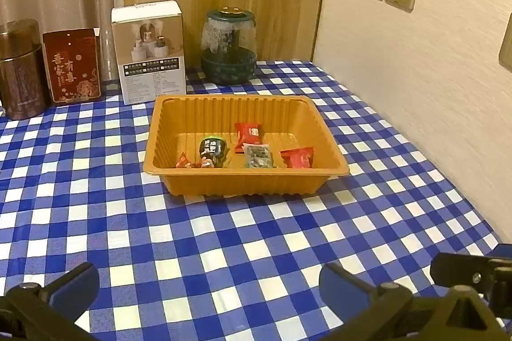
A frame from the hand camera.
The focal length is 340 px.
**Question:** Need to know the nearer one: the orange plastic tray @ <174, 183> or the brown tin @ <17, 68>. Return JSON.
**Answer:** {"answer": "orange plastic tray"}

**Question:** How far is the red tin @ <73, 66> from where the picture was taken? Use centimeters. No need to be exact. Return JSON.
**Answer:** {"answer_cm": 61}

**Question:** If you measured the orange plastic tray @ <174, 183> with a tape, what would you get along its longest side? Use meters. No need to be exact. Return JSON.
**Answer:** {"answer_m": 0.27}

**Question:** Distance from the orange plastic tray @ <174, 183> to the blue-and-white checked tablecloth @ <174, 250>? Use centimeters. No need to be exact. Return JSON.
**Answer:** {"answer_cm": 9}

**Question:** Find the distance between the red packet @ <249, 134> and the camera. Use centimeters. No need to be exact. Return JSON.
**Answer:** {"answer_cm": 55}

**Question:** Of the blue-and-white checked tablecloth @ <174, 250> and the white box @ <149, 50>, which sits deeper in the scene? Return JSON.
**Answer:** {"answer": "white box"}

